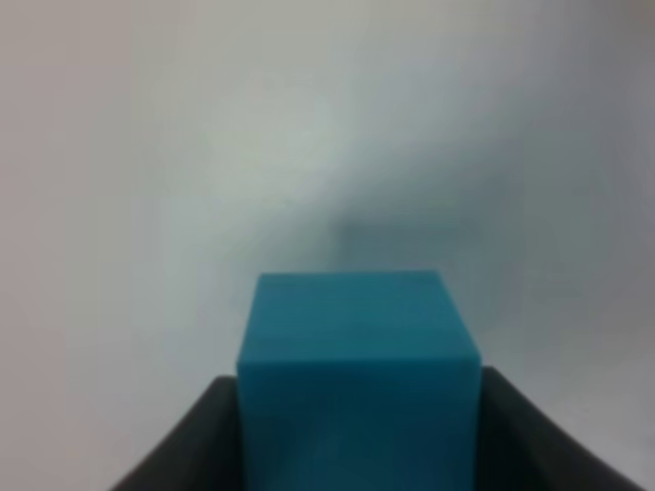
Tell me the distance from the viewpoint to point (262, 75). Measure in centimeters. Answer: 17.3
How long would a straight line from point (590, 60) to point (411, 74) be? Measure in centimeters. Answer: 4.6
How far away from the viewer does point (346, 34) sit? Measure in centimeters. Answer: 16.8
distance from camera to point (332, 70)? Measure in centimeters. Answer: 17.1
